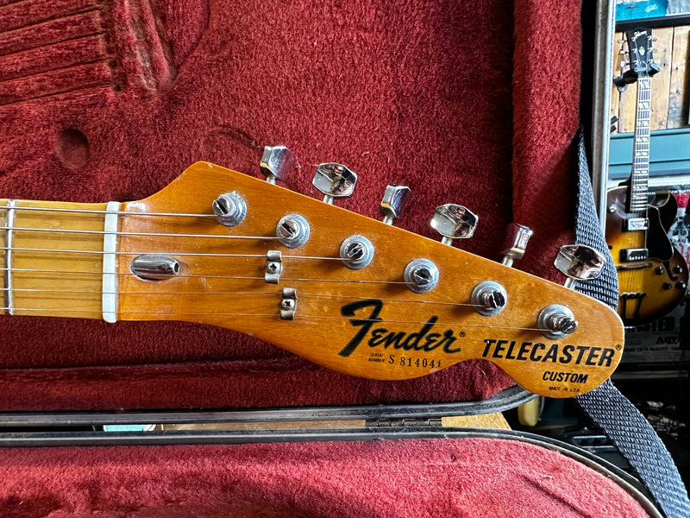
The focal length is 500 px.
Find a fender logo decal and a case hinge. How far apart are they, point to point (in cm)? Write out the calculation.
Fender logo decal: at (392, 336), depth ~ 18.0 cm
Case hinge: at (404, 422), depth ~ 22.3 cm
Offset across the image ~ 4.6 cm
Depth offset = 22.3 - 18.0 = 4.3 cm
Straight-line distance = sqrt(offset across the image**2 + depth offset**2) = sqrt(4.6**2 + 4.3**2) = 6.3 cm
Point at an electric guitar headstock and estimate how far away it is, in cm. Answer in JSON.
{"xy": [354, 283], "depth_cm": 17.7}
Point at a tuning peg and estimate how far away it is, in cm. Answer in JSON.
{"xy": [574, 273], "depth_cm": 17.2}
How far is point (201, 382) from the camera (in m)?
0.235
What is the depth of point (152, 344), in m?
0.235
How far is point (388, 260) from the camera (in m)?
0.174
